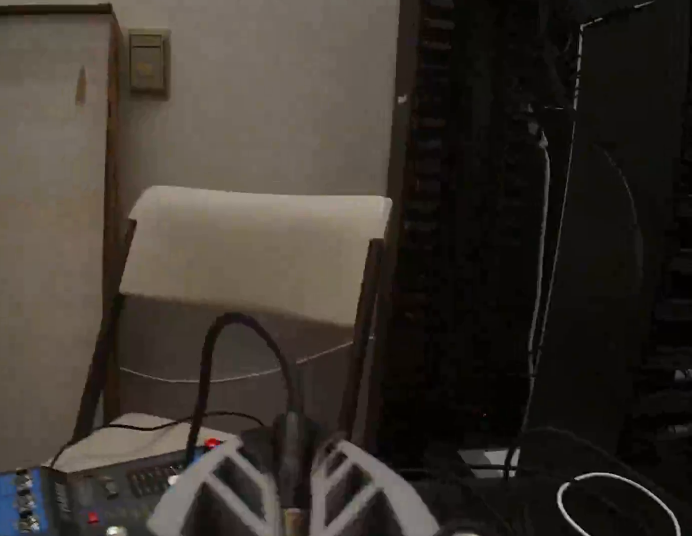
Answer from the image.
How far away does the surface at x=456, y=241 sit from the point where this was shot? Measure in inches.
41.6 in
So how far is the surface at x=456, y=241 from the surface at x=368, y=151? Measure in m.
0.282 m
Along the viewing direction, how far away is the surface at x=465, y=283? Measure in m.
1.077 m
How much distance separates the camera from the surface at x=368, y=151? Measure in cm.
111.8 cm
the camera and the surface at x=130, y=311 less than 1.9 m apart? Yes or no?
Yes
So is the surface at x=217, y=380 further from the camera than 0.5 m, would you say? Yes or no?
Yes
